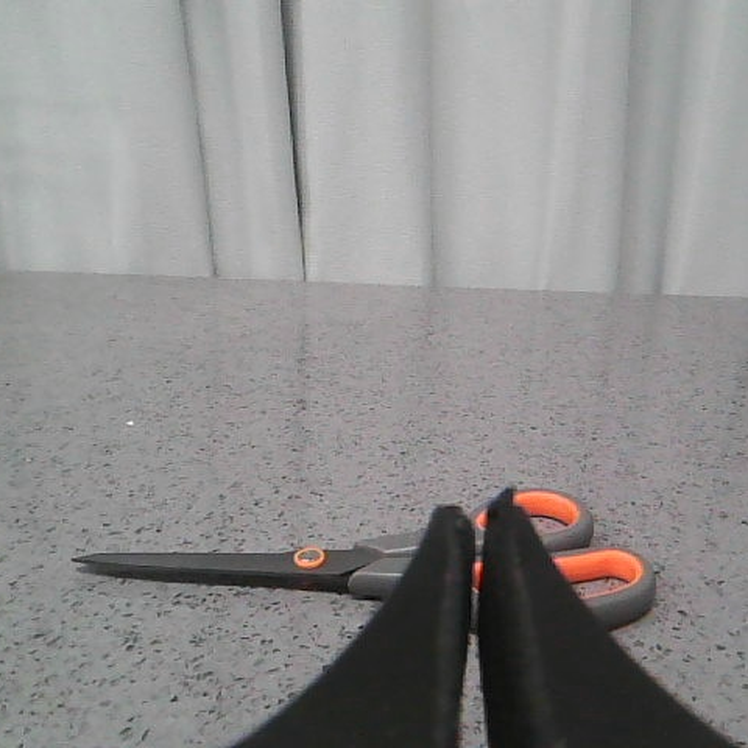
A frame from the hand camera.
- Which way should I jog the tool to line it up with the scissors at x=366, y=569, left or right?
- The answer is left.
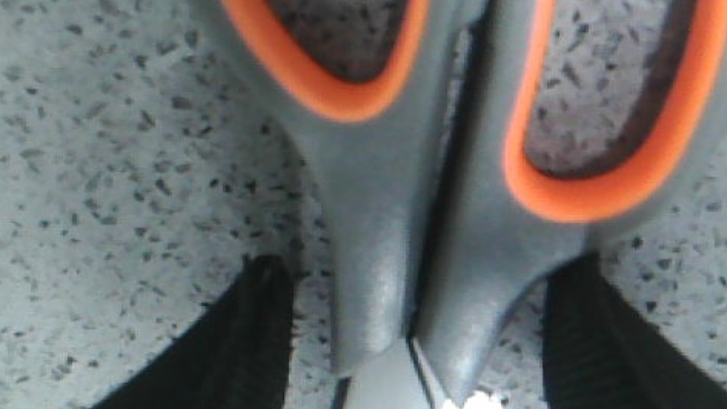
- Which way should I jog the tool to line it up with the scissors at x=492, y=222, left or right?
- The answer is right.
